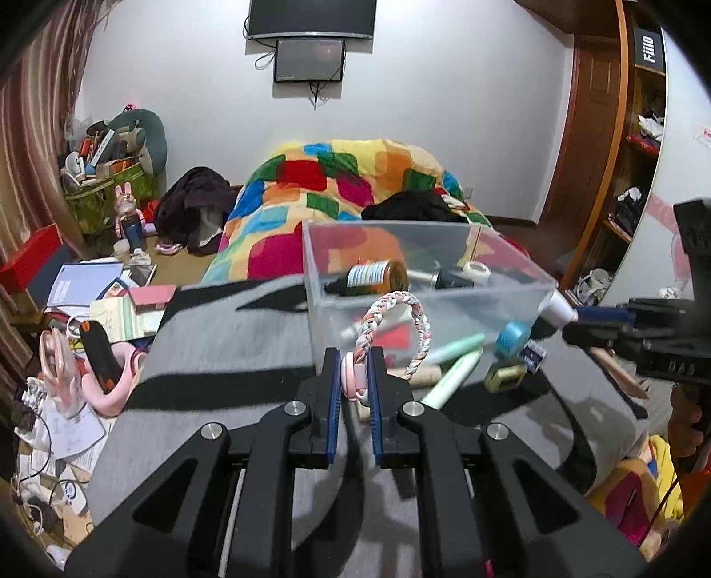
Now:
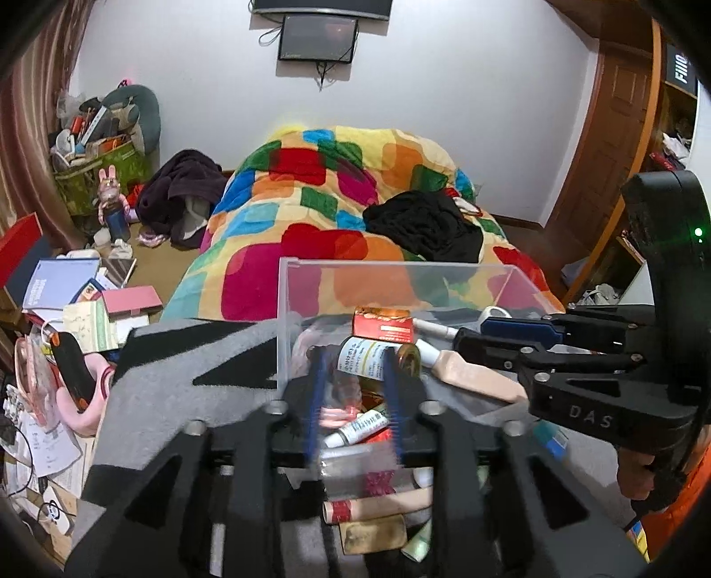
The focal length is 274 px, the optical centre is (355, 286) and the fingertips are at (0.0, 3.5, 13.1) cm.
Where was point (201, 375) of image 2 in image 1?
[242, 305]
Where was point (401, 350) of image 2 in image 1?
[390, 264]
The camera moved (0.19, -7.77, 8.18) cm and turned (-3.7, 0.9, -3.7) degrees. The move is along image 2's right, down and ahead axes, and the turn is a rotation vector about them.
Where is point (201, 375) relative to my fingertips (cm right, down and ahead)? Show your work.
Match in image 1: (242, 305)
Lens distortion: too large to triangulate
Depth ≈ 18.9 cm
Right of the camera ≈ -12.6 cm
Down from the camera ≈ 7.2 cm
From the fingertips = (right, down, depth) − fingertips = (-12.6, 7.2, 18.9) − (0.0, 3.5, 13.1) = (-12.6, 3.7, 5.8) cm
Between the fingers? no
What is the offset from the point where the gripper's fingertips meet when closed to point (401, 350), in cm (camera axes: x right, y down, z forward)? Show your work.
Match in image 1: (390, 264)
Lens distortion: small
Corrected for the turn = (390, 264) rotated by (3.7, -0.9, 3.7) degrees = (388, 248)
Disparity in y = 248 − 350 = -102 px
Pixels from centre = 248 − 286 = -38 px
Depth = (focal length × move down − pixels from centre × move ahead) ÷ disparity = (274 × (-7.77) − (-38) × 8.18) ÷ (-102) = (-2128.98 − (-310.84)) ÷ (-102) = -1818.14 ÷ (-102) = 17.8 cm
Right of the camera = (x − centre x) × depth ÷ focal length = (401 − 355) × 17.8 ÷ 274 = 3.0 cm
Down from the camera = (y − centre y) × depth ÷ focal length = (350 − 286) × 17.8 ÷ 274 = 4.2 cm
From the fingertips = (right, down, depth) − fingertips = (3.0, 4.2, 17.8) − (0.0, 3.5, 13.1) = (3.0, 0.7, 4.7) cm
Between the fingers? no
